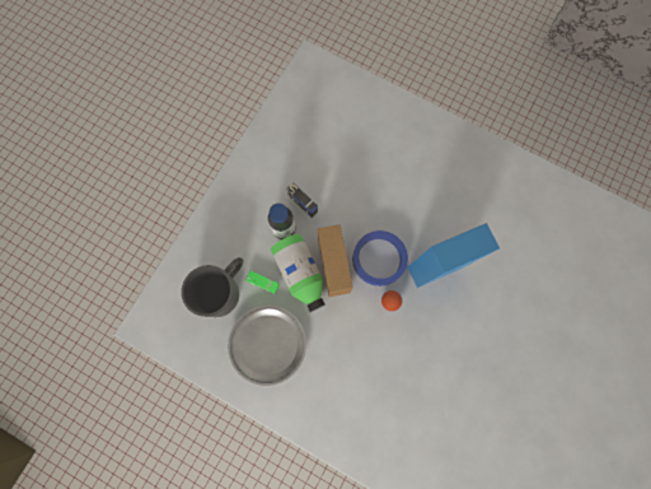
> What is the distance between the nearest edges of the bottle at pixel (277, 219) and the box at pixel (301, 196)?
about 0.029 metres
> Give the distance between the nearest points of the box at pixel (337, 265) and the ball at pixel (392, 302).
about 0.055 metres
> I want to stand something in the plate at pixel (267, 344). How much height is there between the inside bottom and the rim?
about 0.013 metres
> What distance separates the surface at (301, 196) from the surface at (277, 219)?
about 0.096 metres
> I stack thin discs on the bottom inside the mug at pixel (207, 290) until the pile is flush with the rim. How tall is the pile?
about 0.070 metres
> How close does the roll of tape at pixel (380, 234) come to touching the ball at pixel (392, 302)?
about 0.011 metres
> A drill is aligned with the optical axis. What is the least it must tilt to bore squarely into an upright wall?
about 78 deg
